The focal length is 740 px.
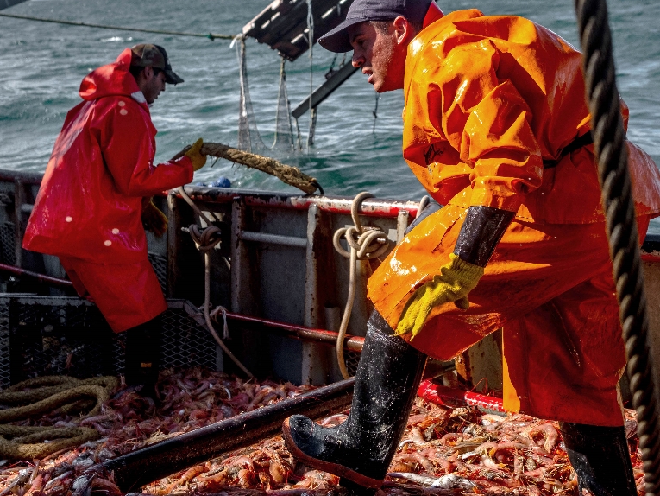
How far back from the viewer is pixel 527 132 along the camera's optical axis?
2.00 m

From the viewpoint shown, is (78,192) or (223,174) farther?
(223,174)

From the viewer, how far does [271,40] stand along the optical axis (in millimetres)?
10493

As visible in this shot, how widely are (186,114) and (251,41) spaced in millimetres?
18103

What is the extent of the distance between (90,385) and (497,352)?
2572mm

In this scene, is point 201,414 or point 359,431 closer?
point 359,431

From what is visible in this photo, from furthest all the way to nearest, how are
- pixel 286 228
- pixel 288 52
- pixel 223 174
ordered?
pixel 223 174 → pixel 288 52 → pixel 286 228

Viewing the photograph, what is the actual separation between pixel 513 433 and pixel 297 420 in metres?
1.45

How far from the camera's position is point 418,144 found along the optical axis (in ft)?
7.82

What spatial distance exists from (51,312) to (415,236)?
353 centimetres

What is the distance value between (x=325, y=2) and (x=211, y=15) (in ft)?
154

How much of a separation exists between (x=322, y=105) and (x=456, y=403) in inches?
730

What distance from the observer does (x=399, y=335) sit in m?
2.30

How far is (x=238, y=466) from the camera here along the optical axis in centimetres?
345

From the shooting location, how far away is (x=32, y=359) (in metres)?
5.17

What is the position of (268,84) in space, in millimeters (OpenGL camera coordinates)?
(-2003, 5374, -24543)

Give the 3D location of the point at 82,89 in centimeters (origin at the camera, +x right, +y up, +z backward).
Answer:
(-149, 96, -457)

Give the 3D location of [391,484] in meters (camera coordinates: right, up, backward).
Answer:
(0.25, -0.97, -3.04)

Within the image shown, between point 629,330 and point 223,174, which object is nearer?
point 629,330

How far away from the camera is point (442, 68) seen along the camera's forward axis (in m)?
2.15

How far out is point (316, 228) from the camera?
4.66m

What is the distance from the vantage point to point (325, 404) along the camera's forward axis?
3.45m

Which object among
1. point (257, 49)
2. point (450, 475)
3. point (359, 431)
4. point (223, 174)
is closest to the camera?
point (359, 431)
